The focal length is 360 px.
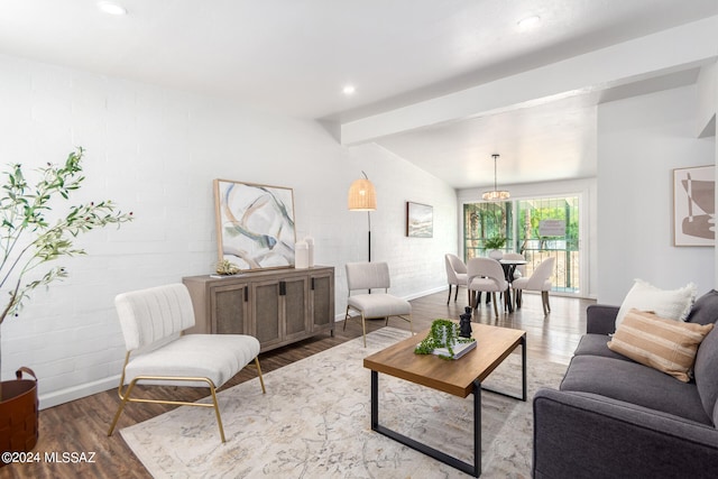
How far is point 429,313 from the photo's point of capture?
535 cm

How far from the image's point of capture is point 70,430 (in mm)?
2221

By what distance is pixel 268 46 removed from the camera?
8.55ft

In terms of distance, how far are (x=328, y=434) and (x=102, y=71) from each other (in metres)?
3.16

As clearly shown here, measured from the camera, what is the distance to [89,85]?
2.77m

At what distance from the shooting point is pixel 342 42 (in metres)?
2.57

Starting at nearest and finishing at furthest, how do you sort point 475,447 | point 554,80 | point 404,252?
1. point 475,447
2. point 554,80
3. point 404,252

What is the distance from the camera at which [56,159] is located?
2.61 m

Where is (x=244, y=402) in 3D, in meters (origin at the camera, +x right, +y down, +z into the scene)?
(-0.82, 1.16, 2.54)

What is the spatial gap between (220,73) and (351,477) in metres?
3.09

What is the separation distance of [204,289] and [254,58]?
191 centimetres

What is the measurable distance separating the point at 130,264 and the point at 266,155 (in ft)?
5.89

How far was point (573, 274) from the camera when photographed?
265 inches

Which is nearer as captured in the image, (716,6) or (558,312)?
(716,6)

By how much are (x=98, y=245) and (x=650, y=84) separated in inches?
201

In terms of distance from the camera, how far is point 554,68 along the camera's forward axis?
300 cm

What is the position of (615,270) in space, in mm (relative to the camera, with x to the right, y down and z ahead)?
(2818, 345, 3910)

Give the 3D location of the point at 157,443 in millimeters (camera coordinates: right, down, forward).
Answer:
(-1153, 1169, 2037)

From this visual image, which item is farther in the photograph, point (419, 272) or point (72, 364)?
point (419, 272)

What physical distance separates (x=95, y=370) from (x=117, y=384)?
0.20 meters

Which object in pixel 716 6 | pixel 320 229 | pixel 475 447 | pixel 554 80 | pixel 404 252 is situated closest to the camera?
pixel 475 447

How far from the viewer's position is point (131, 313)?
2168 mm

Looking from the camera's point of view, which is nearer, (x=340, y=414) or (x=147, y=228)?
(x=340, y=414)
